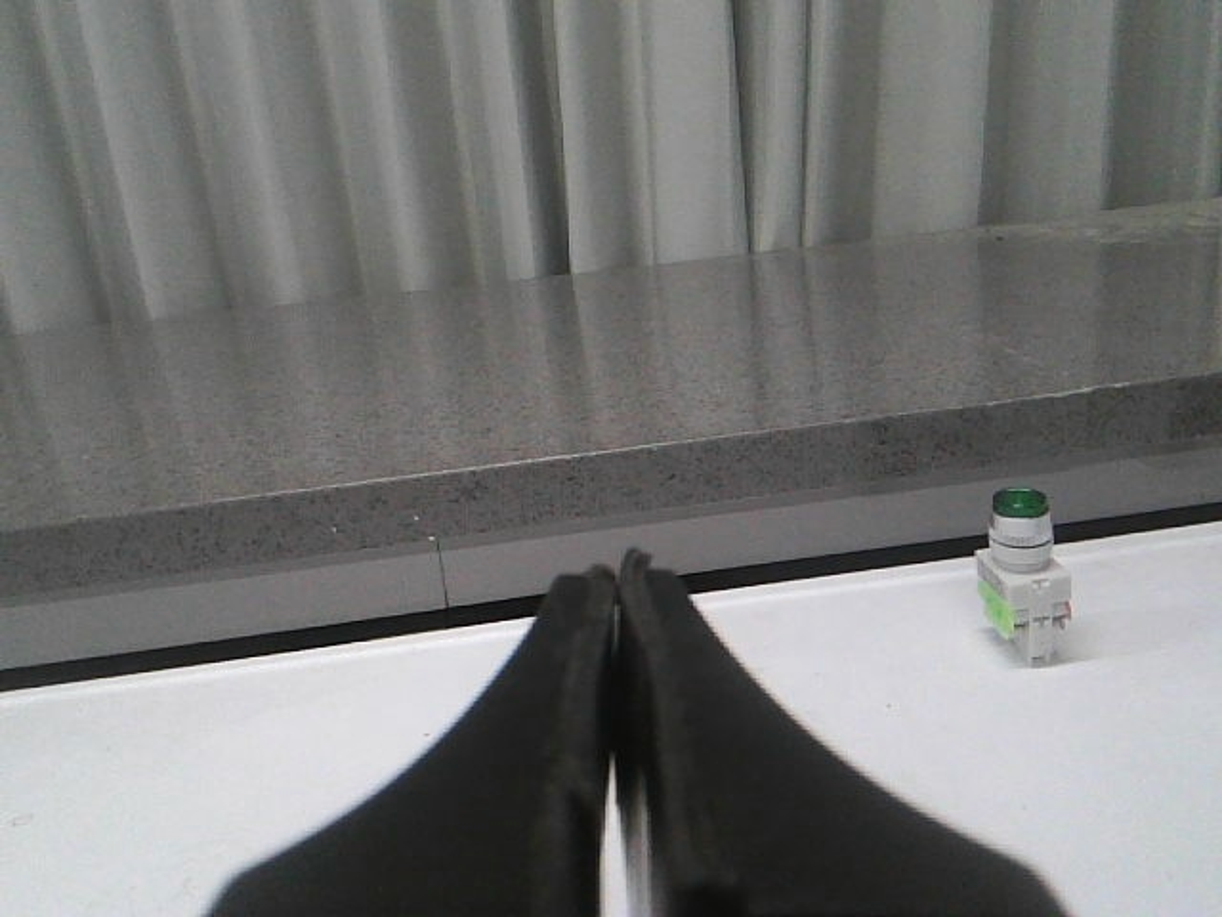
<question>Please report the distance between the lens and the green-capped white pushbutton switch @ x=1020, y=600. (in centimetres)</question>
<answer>Approximately 43.8 centimetres.</answer>
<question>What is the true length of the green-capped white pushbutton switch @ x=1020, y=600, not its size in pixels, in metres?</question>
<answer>around 0.086 metres</answer>
